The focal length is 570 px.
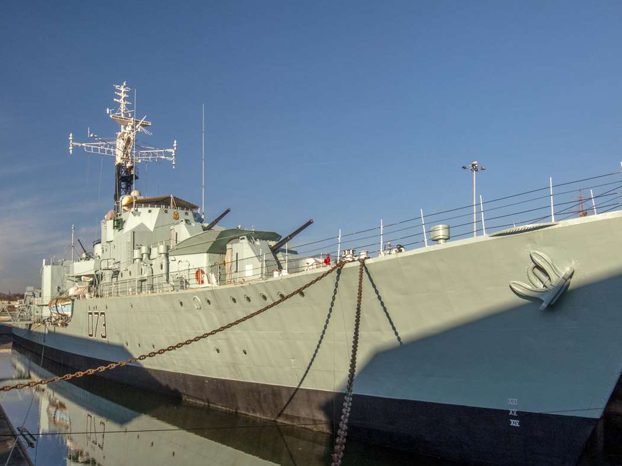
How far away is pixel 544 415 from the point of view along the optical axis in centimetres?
891

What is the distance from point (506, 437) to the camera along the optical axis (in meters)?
9.24

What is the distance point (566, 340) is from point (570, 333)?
121 mm

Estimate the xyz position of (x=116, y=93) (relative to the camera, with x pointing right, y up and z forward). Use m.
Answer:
(-8.70, 6.24, 25.20)

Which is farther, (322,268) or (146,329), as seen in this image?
(146,329)

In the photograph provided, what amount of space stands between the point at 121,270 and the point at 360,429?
38.8ft

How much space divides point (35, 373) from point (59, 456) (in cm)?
1552

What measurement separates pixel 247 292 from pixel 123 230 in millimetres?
10324

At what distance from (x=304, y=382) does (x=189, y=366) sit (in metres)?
4.40

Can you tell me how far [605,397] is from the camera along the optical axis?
28.0 feet

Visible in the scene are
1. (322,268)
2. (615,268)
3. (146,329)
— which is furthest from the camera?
(146,329)

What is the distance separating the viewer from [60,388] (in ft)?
69.7

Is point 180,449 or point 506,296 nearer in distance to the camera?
point 506,296

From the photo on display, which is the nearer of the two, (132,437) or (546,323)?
(546,323)

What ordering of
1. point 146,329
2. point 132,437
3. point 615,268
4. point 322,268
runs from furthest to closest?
point 146,329
point 132,437
point 322,268
point 615,268

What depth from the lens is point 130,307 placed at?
1696cm

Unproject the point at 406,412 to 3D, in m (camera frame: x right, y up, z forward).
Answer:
(1.69, -3.18, 10.23)

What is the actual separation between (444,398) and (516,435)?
1.22m

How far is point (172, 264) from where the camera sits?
55.6ft

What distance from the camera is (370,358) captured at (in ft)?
34.4

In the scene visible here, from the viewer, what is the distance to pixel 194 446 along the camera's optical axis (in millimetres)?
12088

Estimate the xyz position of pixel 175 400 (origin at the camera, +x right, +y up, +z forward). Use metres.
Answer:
(-3.84, -4.72, 16.13)

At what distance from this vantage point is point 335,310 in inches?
422
